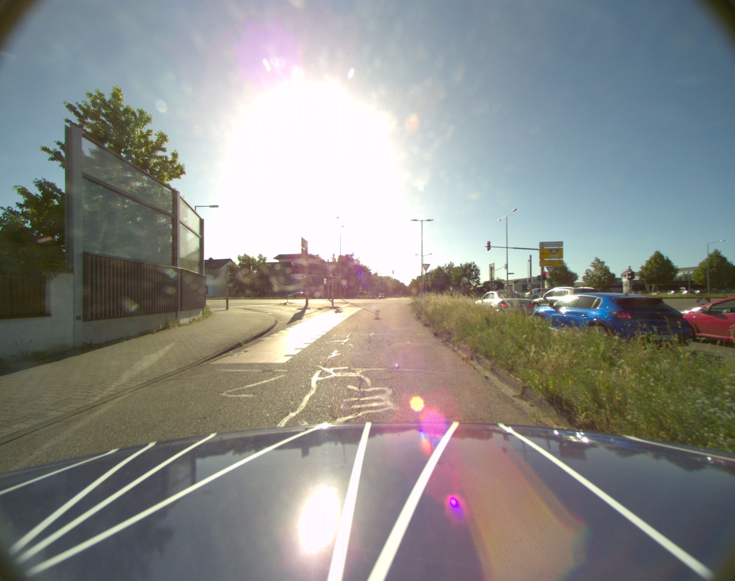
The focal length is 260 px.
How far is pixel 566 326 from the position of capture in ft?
25.1

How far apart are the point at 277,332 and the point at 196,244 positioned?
693cm

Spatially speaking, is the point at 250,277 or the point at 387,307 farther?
the point at 250,277

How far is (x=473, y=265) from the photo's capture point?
7578 cm

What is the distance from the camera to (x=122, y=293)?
7.70m

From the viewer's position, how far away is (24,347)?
551cm

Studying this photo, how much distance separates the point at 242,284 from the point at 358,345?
58.1m

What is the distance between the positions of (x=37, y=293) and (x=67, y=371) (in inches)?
80.8

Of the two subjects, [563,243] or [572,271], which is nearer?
[563,243]

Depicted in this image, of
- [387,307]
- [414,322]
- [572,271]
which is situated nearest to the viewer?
[414,322]

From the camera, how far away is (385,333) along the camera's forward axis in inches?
395

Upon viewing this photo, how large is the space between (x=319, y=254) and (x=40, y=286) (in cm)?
2708

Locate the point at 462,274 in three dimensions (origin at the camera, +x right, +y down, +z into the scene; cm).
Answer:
(2753, -553, 7582)

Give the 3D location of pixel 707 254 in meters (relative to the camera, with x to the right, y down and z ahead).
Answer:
(74.87, -8.53, 57.13)

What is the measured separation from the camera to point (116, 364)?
5.92 meters

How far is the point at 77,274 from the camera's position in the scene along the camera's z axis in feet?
21.1

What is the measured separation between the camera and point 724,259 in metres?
55.0

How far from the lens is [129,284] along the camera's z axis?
26.0 feet

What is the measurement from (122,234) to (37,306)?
3228 mm

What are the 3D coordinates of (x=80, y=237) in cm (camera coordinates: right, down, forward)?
(-742, -144, 664)

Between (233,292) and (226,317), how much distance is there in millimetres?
56968

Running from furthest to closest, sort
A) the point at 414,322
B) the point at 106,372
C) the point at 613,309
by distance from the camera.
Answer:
the point at 414,322 > the point at 613,309 > the point at 106,372

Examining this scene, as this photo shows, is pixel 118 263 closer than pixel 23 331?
No
